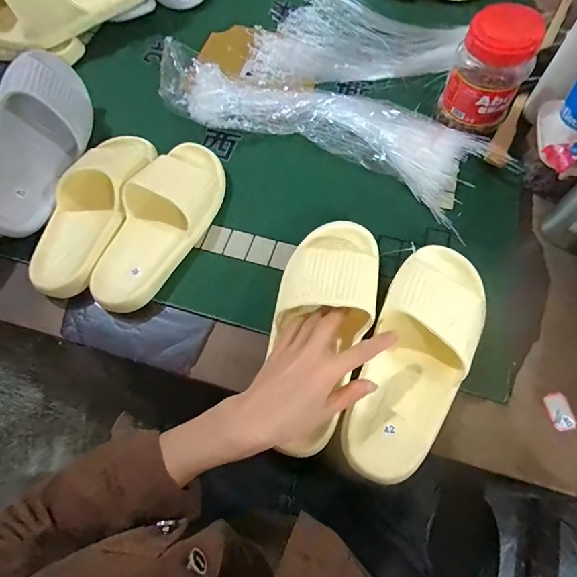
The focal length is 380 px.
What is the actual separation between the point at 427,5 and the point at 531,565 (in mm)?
1272

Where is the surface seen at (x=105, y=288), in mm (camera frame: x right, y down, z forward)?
(-216, 0, 447)

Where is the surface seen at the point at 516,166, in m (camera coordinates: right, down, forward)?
(0.313, -0.168, 0.524)

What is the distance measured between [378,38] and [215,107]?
33.8 cm

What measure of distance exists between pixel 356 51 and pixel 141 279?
1.729 feet

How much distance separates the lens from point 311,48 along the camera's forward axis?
0.644 metres

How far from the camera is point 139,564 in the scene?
24.5 centimetres

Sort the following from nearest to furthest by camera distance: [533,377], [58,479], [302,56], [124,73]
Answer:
[58,479] < [533,377] < [302,56] < [124,73]

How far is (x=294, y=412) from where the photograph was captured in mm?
319

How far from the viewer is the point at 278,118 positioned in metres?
0.571

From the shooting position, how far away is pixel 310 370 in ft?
1.097

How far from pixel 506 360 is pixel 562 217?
193 millimetres

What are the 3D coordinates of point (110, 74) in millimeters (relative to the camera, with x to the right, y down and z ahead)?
(-363, -437, 776)

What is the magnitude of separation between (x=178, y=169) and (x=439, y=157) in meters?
0.351

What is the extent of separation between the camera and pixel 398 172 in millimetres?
511

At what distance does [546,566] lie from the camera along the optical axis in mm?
916

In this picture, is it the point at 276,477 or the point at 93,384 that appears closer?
the point at 276,477

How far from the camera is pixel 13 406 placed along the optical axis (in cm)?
57.6

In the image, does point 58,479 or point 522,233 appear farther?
point 522,233

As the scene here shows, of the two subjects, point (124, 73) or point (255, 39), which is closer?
point (255, 39)

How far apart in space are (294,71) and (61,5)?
1.315 feet

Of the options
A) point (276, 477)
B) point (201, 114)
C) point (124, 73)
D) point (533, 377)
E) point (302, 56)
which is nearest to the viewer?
point (533, 377)

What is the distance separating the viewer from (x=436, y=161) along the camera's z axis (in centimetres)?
51.7
